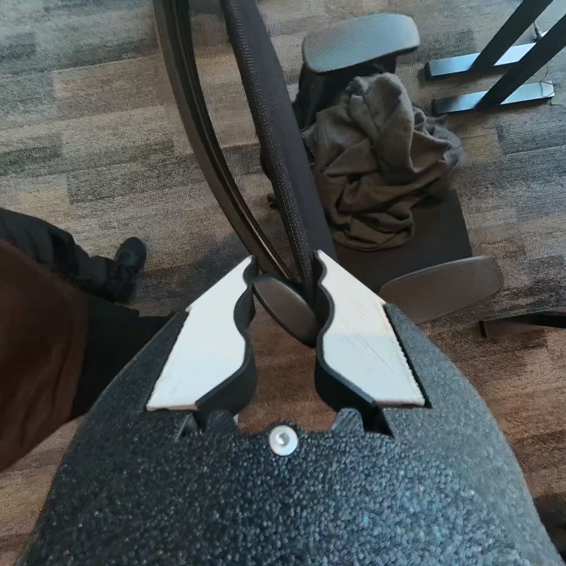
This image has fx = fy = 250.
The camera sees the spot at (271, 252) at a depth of 13.7 centimetres.
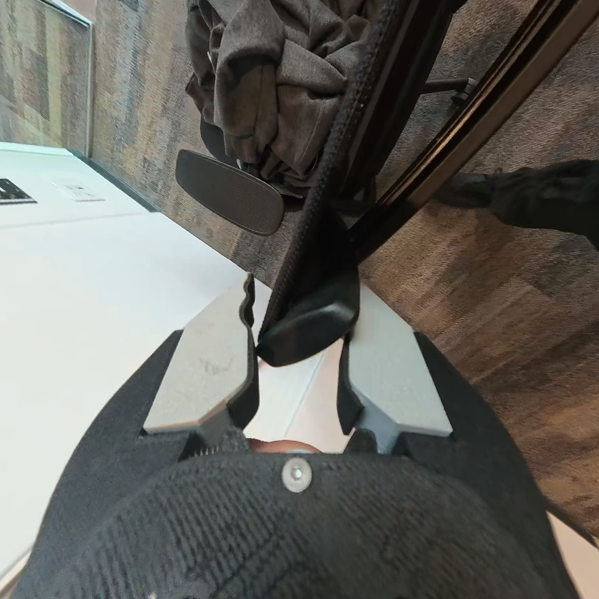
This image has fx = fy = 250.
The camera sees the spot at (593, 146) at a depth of 71.4 centimetres.
